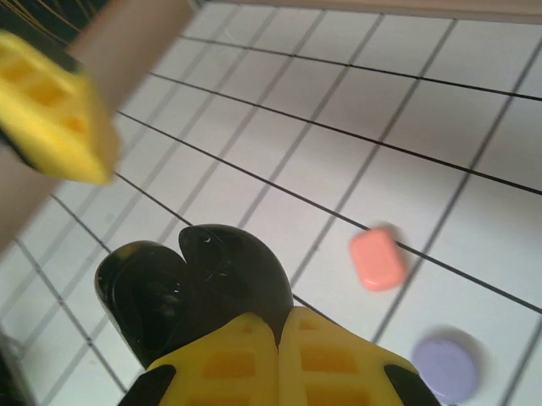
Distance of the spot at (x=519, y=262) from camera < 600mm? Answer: yes
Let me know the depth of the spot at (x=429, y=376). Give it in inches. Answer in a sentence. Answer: Looking through the camera, the spot at (x=429, y=376) is about 10.3in away.
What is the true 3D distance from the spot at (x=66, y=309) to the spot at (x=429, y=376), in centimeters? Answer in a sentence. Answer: The 3D distance between the spot at (x=66, y=309) and the spot at (x=429, y=376) comes to 47.7cm.
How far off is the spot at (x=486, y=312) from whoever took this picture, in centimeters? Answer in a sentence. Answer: Measured from the camera, the spot at (x=486, y=312) is 27.9cm away.
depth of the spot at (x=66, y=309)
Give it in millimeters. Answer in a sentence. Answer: The spot at (x=66, y=309) lies at roughly 482mm from the camera.
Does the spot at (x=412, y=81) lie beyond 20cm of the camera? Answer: yes
